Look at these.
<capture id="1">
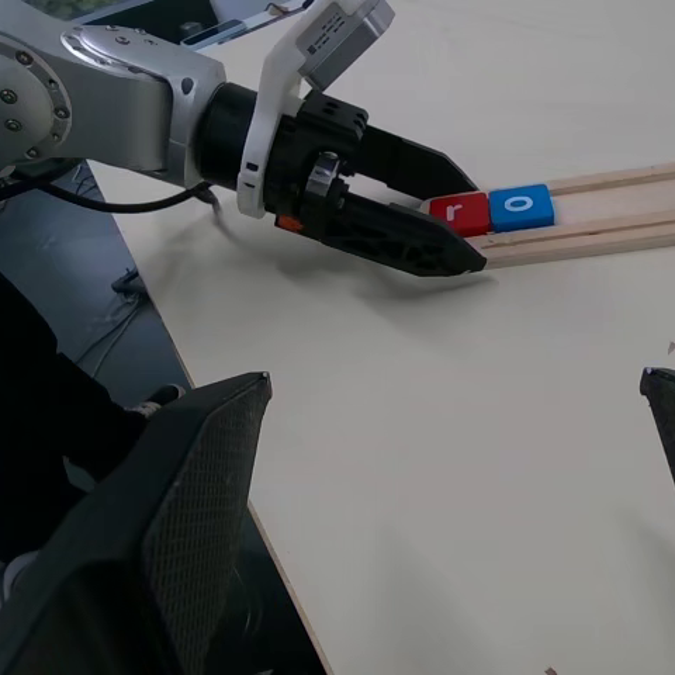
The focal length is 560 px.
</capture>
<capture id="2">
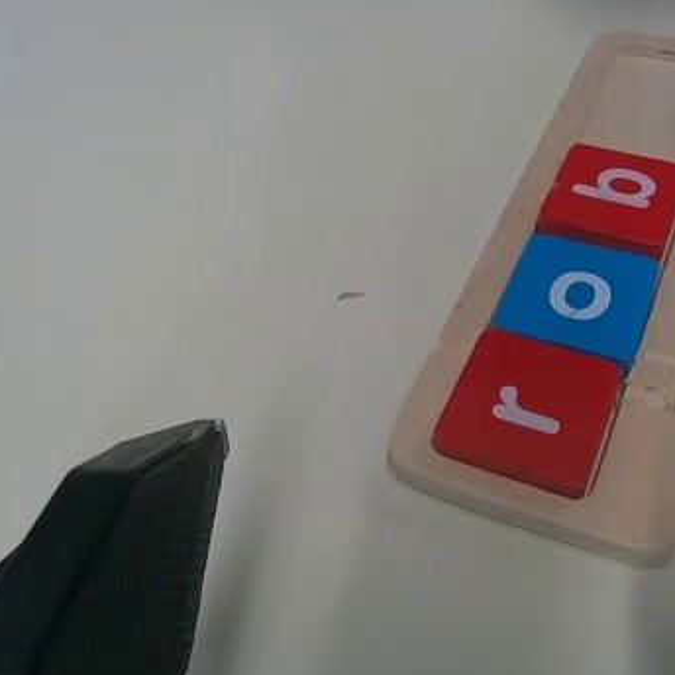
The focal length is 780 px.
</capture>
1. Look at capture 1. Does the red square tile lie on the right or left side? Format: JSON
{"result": "right"}
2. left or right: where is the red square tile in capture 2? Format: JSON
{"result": "right"}
